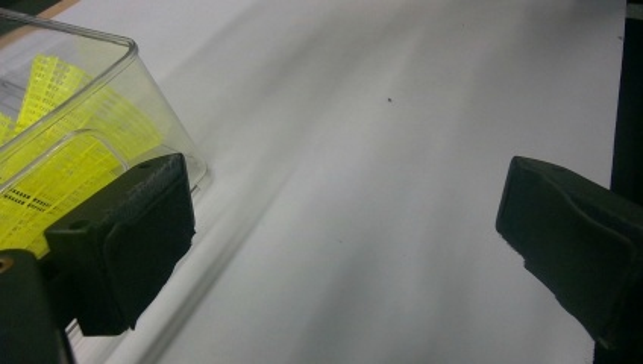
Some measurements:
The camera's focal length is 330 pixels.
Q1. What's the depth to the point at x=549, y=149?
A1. About 0.161 m from the camera.

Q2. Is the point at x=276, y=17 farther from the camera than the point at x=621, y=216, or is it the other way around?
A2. Probably the point at x=276, y=17.

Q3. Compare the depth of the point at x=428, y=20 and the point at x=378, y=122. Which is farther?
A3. The point at x=428, y=20.

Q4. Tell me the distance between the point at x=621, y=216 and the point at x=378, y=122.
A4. Roughly 0.137 m in a straight line.

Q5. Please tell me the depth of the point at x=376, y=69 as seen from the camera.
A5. That's 0.220 m.

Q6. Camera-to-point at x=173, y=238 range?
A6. The camera is 0.072 m from the point at x=173, y=238.

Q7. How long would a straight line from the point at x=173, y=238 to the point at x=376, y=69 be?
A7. Somewhere around 0.186 m.

